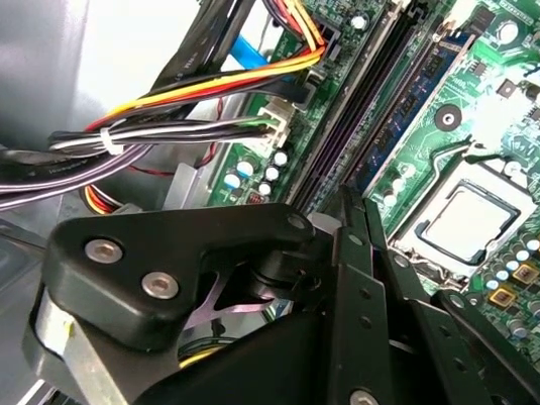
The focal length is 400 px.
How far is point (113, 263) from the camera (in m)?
0.074
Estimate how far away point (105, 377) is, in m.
0.067
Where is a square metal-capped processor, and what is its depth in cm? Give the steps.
Location: (465, 216)
Opposite edges: (429, 260), (502, 174)
Size in pixels = √((502 − 429)² + (260 − 174)²) = 113 px
True size ≈ 5.5 cm
Depth = focal length × true size ÷ size in pixels = 400 × 5.5 ÷ 113 = 19.5 cm
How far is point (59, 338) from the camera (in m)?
0.077
